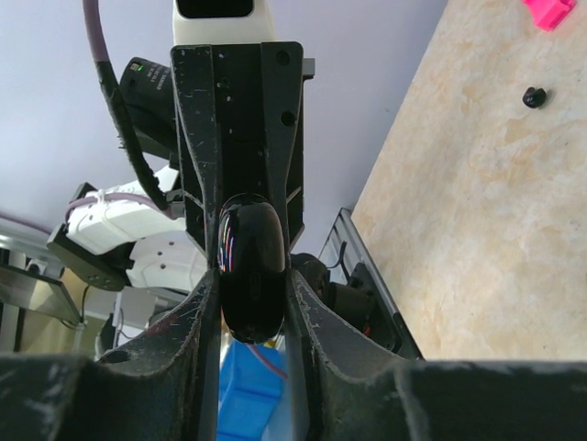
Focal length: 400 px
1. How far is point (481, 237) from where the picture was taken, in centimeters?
Roughly 40.3 centimeters.
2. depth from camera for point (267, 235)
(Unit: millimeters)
Roughly 131 millimeters.
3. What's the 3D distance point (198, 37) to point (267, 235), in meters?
Roughly 0.140 meters.
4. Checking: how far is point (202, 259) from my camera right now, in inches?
Roughly 20.4 inches.
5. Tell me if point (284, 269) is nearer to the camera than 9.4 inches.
Yes.
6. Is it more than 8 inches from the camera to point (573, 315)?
Yes.
